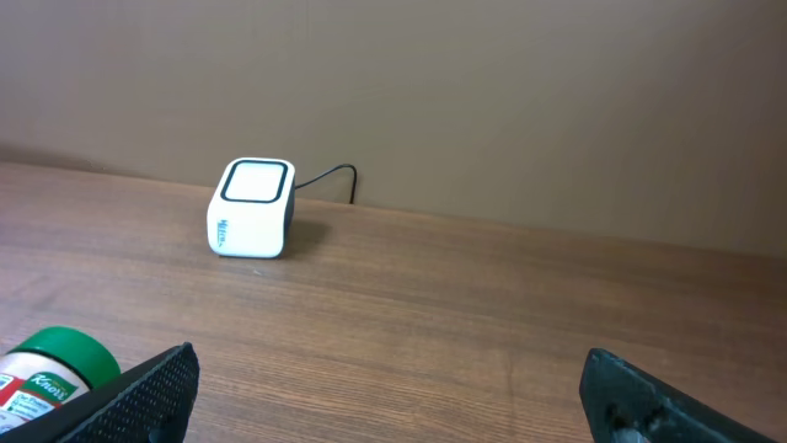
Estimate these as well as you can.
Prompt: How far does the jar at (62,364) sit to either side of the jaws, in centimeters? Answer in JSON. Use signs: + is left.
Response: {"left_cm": 20.3}

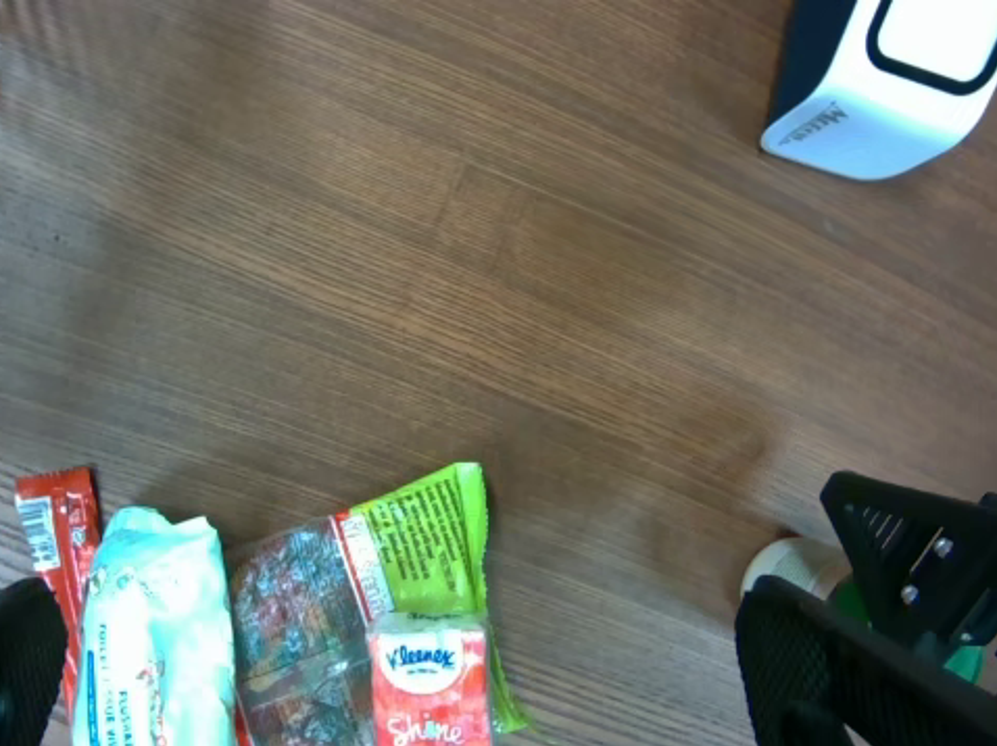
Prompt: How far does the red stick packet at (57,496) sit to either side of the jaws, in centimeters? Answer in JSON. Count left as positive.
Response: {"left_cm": 16.0}

